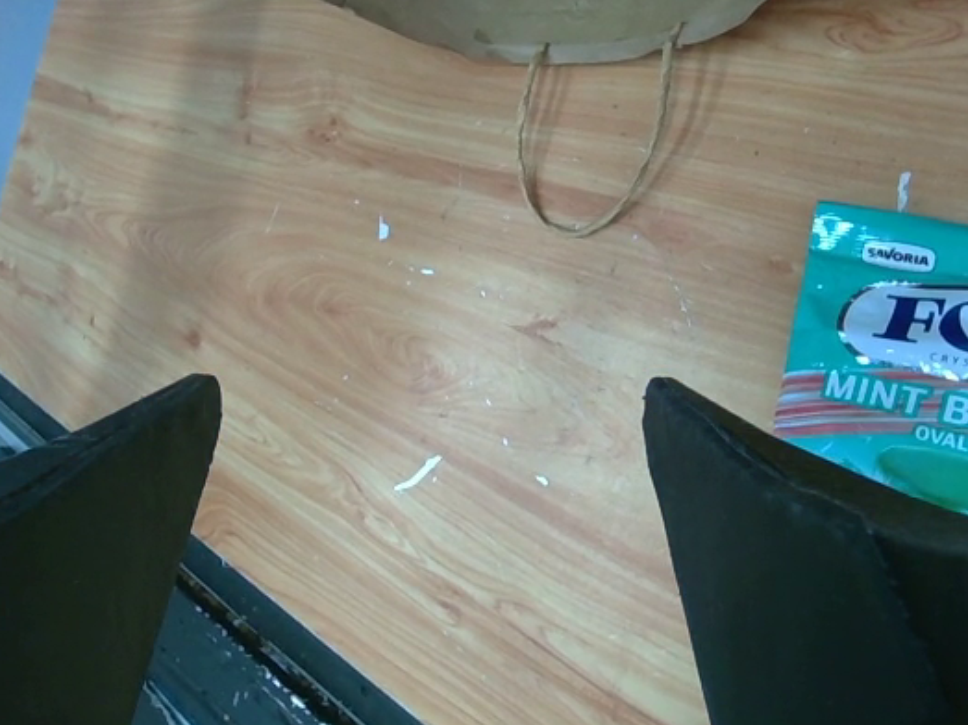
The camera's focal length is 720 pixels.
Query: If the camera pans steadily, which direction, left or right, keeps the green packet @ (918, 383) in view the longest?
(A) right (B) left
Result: (A) right
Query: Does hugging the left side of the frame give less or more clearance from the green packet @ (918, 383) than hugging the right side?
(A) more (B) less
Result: (A) more
